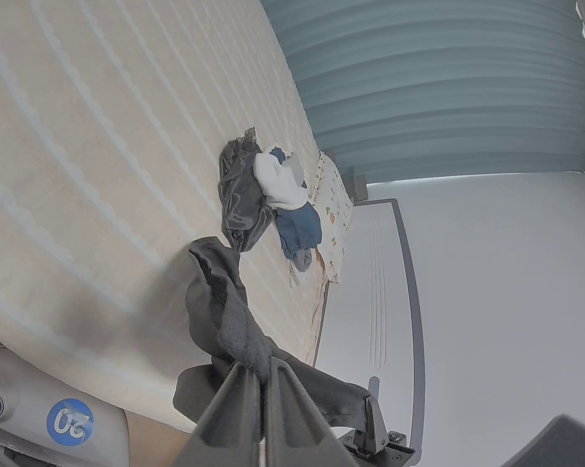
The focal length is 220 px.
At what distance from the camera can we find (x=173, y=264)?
289mm

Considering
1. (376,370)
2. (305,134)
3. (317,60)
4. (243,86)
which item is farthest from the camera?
(317,60)

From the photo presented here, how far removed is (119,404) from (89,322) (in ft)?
0.43

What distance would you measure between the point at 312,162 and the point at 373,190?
0.77 metres

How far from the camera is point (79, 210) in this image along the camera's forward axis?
168 mm

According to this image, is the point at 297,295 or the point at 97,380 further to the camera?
the point at 297,295

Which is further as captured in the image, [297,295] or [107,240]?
[297,295]

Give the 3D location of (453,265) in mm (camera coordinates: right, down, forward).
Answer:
(819, 144, 970)

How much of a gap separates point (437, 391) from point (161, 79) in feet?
3.75

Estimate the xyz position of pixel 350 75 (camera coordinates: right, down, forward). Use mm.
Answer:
(417, -1061, 1286)

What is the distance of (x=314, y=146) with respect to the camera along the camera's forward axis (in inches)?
50.26

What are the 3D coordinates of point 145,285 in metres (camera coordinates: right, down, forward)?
(-0.192, 0.067, 0.239)

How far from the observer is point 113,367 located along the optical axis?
173mm

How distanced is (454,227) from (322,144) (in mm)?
1124

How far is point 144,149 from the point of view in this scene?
256 mm

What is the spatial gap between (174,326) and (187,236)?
0.468ft

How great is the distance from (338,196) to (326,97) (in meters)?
0.77

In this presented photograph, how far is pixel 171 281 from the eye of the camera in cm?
28.1

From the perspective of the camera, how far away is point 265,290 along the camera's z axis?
54.3 centimetres

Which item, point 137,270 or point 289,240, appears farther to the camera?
point 289,240

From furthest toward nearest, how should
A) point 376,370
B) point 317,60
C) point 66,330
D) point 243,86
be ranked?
point 317,60 → point 376,370 → point 243,86 → point 66,330

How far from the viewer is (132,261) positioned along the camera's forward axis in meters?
0.23

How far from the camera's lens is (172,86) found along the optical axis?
0.31 m
